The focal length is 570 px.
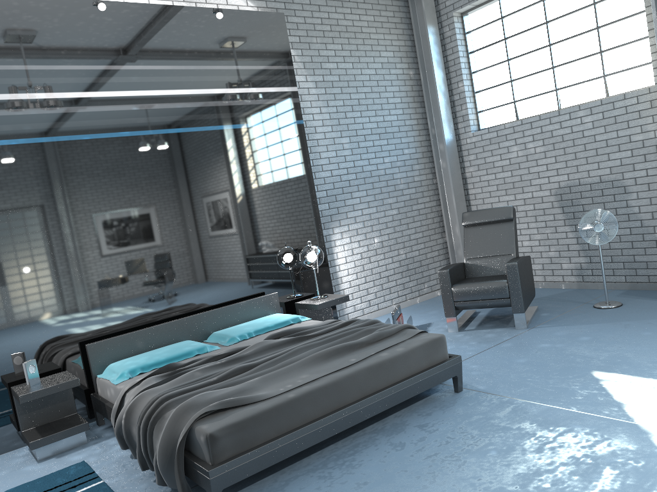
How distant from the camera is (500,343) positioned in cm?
490

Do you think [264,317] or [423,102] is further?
[423,102]

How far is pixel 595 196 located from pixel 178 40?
4.53 m

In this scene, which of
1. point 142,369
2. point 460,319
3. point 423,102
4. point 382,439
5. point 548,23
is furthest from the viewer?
point 423,102

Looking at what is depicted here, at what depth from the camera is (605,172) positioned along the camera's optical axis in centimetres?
595

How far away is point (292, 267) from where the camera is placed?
5.93 m

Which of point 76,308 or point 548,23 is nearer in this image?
point 76,308

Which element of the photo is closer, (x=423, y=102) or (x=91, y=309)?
(x=91, y=309)

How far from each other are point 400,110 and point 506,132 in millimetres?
1325

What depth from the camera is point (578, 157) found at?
20.2 ft

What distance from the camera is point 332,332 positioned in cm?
421

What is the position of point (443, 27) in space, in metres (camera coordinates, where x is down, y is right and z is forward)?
(-2.79, 1.46, 7.24)

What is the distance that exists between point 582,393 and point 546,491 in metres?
1.19

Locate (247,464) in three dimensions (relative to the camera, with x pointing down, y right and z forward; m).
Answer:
(1.12, -0.41, 2.92)

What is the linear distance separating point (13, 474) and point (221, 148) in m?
3.19

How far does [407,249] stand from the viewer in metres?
7.14

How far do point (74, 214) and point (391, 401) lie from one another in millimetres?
3005

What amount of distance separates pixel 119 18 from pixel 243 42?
1215 mm

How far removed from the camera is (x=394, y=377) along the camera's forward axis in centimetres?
360

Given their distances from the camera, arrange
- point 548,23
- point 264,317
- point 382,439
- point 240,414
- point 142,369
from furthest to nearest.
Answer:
1. point 548,23
2. point 264,317
3. point 142,369
4. point 382,439
5. point 240,414

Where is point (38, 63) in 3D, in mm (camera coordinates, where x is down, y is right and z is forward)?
(-1475, -2332, 4581)

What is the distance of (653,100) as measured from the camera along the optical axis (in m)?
5.46

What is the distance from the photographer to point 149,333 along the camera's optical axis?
4.87 m
